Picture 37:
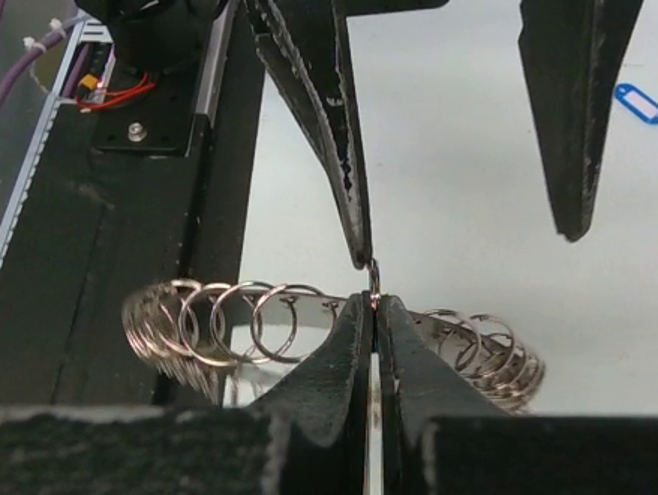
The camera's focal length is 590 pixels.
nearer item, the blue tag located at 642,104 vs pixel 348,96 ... pixel 348,96
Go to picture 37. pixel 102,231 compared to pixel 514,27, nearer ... pixel 102,231
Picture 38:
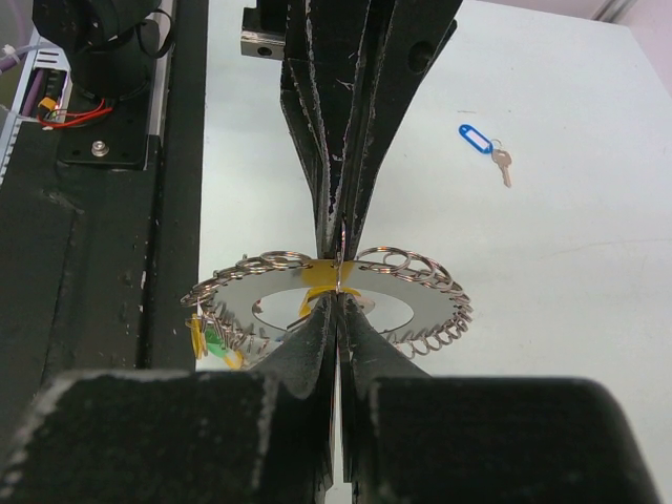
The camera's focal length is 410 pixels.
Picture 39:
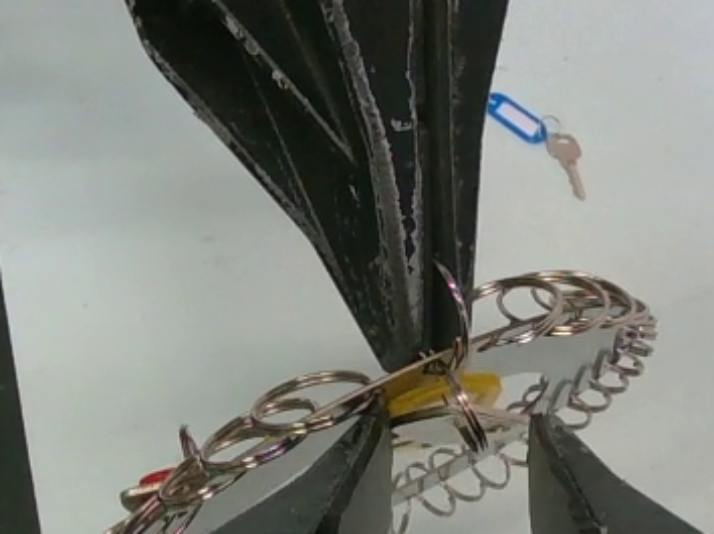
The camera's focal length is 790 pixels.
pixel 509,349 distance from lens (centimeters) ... 16.3
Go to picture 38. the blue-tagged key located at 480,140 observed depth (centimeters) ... 49.9
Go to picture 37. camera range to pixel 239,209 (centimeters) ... 43.7
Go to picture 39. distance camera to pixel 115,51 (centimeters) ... 47.9
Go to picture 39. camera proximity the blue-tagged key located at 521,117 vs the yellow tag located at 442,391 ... yellow tag
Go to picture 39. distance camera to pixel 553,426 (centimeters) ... 12.7
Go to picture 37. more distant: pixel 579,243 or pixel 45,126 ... pixel 45,126
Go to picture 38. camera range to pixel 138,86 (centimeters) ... 39.5
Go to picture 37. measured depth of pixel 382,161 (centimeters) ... 44.6
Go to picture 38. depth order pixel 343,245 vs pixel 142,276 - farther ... pixel 142,276
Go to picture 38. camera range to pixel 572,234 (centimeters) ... 46.6
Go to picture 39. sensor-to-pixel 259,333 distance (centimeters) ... 40.5
